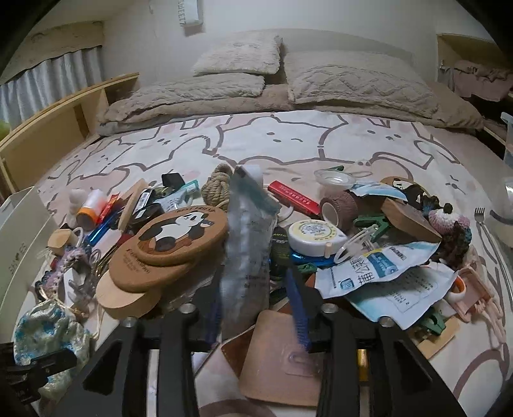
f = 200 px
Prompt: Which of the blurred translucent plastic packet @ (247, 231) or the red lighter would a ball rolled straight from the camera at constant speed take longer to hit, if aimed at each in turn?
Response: the red lighter

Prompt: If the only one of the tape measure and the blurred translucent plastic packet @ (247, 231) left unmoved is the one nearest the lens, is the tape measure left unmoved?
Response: no

